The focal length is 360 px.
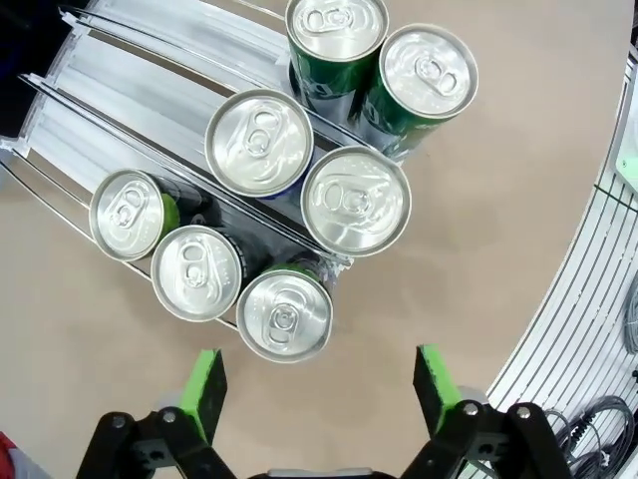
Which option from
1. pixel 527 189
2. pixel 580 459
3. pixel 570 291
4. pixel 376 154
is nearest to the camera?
pixel 376 154

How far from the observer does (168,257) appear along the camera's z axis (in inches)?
7.27

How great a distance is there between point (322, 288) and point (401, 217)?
0.181ft

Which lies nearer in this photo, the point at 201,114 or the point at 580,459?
the point at 201,114

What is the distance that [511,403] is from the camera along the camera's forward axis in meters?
0.467

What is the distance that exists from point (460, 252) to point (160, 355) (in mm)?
302

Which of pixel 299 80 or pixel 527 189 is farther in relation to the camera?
pixel 527 189

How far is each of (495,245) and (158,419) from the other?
310mm

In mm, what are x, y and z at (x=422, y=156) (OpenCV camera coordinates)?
(90, -75, 302)

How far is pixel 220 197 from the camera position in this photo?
0.975 feet

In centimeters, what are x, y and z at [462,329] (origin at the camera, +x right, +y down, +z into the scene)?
(13.6, 8.4, 31.8)

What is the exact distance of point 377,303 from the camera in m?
0.315

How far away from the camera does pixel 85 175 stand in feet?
0.964

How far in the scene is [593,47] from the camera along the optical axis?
0.951ft

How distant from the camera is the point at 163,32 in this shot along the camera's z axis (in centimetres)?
28.2

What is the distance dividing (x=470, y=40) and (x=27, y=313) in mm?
564

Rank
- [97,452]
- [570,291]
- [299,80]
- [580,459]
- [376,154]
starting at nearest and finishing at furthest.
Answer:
1. [97,452]
2. [376,154]
3. [299,80]
4. [570,291]
5. [580,459]

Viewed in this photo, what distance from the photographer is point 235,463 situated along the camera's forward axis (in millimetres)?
331

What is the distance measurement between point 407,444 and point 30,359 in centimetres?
45.3

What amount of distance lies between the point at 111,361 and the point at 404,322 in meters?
0.301

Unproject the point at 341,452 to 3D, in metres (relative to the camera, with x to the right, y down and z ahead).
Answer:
(0.022, 0.220, 0.330)

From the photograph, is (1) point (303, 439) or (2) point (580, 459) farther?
(2) point (580, 459)

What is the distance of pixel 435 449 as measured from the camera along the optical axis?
0.254 ft
